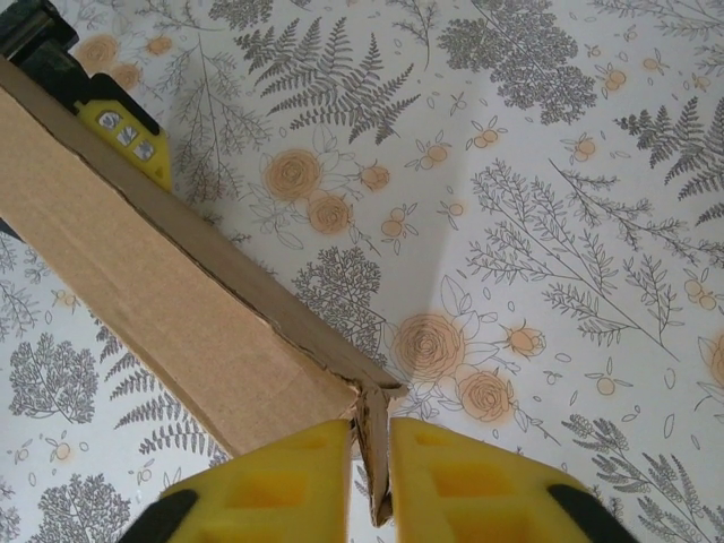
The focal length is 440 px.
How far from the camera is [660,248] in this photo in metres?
0.258

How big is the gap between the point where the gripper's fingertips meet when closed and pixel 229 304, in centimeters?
5.1

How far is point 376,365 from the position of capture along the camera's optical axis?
10.04 inches

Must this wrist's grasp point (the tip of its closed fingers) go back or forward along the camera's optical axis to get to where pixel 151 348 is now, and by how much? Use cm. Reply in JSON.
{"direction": "forward", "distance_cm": 2.9}

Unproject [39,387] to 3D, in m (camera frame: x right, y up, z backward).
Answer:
(-0.209, -0.074, -0.279)

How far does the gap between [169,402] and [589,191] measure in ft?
0.951

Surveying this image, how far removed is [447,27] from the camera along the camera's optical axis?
0.327 m

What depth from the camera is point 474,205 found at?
281 millimetres

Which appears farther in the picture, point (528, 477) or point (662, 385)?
point (662, 385)

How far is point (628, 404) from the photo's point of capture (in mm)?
235

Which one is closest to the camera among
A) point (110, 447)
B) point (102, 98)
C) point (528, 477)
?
point (528, 477)

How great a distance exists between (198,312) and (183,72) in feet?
0.979

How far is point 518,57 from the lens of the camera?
1.021 ft

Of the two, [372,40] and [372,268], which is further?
[372,40]

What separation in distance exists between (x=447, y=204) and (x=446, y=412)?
5.02 inches

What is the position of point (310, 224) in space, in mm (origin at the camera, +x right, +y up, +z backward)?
(-36, 31, -291)

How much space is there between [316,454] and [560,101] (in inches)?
11.83

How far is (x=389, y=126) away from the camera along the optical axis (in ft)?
1.006

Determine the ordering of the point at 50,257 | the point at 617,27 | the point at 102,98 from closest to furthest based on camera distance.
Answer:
the point at 50,257
the point at 102,98
the point at 617,27

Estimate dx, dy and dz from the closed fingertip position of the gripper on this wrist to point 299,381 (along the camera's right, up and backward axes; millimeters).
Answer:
(-17, 8, -15)

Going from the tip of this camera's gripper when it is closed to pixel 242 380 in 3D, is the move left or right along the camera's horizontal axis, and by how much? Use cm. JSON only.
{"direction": "left", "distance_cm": 3.3}

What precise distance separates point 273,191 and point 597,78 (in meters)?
0.235

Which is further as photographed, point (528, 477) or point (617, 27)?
point (617, 27)

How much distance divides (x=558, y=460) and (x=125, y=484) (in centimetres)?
24.4

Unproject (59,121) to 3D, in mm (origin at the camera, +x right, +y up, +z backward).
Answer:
(-118, 57, -168)

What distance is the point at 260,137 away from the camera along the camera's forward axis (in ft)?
1.040

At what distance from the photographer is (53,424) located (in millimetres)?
271
